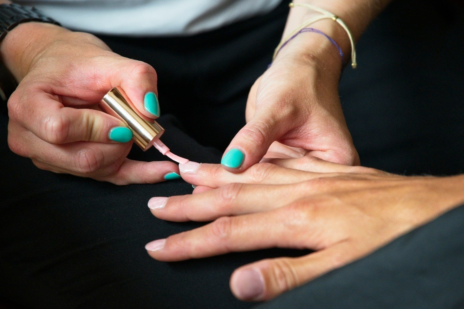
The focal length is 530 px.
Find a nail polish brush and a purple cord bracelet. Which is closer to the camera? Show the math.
Nail polish brush: at (136, 123), depth ≈ 26.1 cm
Purple cord bracelet: at (316, 31), depth ≈ 33.1 cm
Compare the depths: 26.1 < 33.1
Closer: nail polish brush
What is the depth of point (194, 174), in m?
0.264
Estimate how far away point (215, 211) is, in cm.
24.1
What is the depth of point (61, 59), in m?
0.278
